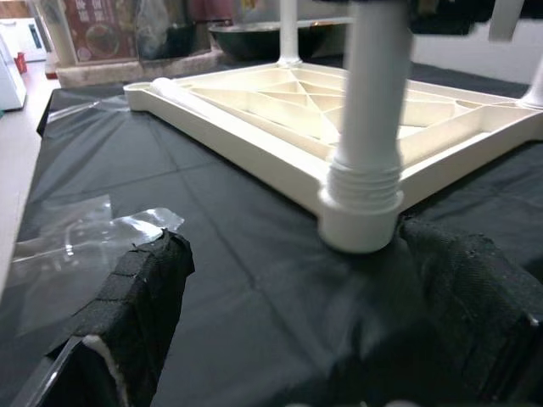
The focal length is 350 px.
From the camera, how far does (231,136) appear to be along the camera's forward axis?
0.351 meters

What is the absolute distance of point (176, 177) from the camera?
350 mm

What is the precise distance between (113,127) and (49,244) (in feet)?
0.910

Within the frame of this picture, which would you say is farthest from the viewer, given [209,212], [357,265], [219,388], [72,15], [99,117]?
[72,15]

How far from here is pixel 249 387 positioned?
0.159m

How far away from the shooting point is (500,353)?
64 millimetres

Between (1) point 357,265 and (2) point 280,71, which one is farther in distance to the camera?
(2) point 280,71

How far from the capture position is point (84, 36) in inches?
38.85

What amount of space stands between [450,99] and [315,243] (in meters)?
0.292

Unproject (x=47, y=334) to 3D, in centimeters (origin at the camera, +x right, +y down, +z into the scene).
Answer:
(-12.1, 7.2, 18.8)

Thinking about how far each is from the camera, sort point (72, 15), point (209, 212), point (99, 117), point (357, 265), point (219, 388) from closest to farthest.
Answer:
1. point (219, 388)
2. point (357, 265)
3. point (209, 212)
4. point (99, 117)
5. point (72, 15)

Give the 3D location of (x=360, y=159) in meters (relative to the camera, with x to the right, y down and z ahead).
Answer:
(0.048, -0.023, 0.187)

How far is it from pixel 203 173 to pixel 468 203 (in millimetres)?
245

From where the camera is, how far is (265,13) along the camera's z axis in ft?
2.882

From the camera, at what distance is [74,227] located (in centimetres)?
27.8

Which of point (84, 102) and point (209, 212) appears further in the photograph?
point (84, 102)

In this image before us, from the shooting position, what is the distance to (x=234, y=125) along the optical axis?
0.385 metres

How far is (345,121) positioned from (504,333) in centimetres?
14.7

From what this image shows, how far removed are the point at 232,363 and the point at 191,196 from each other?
17.9cm

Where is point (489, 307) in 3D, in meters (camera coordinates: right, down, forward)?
(0.042, 0.020, 0.066)

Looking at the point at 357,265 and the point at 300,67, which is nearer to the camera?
the point at 357,265

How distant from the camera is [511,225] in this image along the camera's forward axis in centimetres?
25.1

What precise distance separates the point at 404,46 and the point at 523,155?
0.263 meters
